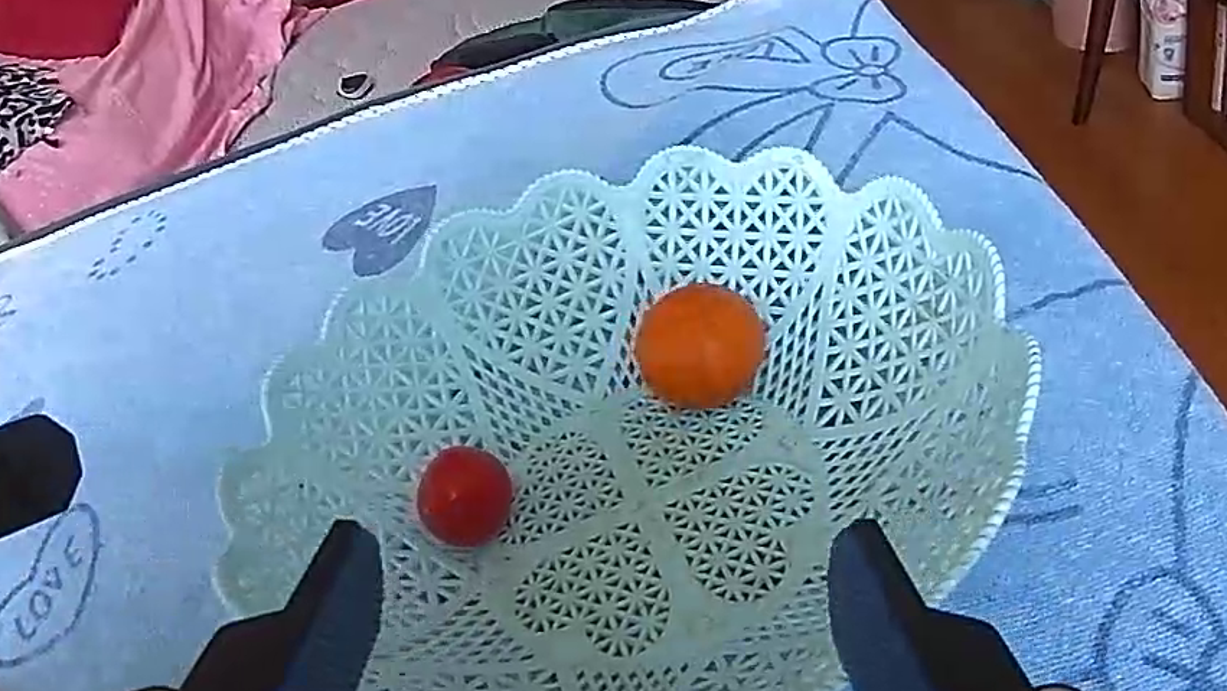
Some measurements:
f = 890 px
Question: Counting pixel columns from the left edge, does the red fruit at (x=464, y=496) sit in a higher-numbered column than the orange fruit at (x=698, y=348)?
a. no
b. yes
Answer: a. no

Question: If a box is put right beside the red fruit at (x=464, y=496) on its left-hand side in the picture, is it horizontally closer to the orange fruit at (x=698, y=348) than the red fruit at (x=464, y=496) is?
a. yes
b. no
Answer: b. no

